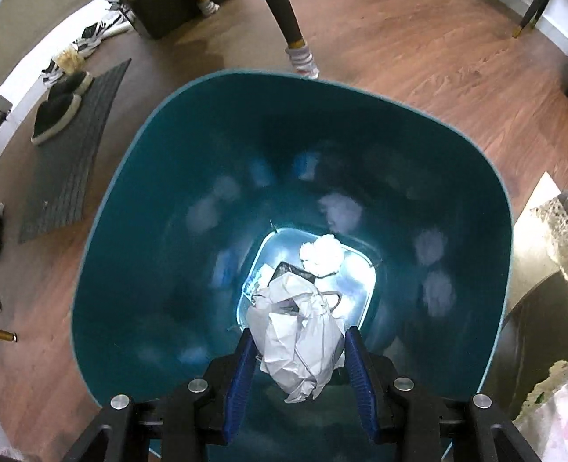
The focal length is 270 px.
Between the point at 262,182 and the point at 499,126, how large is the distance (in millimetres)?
537

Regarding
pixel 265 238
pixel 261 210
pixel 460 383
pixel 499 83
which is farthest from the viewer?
pixel 499 83

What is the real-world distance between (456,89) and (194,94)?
0.582m

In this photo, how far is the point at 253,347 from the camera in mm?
99

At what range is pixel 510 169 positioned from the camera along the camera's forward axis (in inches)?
15.38

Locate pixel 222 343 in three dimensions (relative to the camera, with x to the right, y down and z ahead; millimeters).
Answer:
(-86, 150, 338)

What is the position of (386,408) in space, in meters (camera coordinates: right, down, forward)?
(0.030, 0.051, 0.063)

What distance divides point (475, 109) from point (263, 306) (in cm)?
61.9

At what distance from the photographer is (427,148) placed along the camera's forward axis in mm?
142

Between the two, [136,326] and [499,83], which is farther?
[499,83]

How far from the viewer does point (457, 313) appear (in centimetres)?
13.9

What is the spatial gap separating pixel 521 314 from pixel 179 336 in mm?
382

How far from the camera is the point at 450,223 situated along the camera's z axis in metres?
0.165

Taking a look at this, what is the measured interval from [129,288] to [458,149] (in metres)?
0.233

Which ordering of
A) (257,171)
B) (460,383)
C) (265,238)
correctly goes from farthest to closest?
(265,238) > (257,171) > (460,383)

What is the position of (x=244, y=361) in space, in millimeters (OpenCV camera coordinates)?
(-15, 47, 89)

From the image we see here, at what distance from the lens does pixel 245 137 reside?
21.3 cm

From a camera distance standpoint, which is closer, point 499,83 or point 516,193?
point 516,193

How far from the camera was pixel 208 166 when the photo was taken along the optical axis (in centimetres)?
22.1

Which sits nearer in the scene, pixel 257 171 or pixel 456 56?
pixel 257 171

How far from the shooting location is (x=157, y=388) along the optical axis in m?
0.169

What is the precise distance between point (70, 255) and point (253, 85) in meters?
0.586

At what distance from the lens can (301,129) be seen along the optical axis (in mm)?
187
